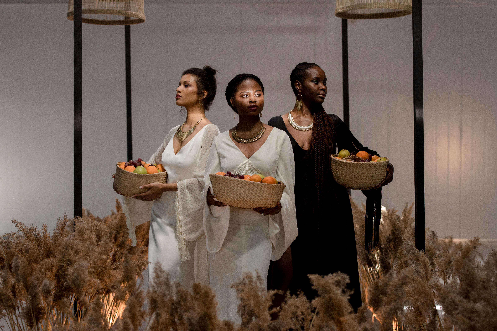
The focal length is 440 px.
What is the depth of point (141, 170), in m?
3.139
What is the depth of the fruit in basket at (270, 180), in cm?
252.7
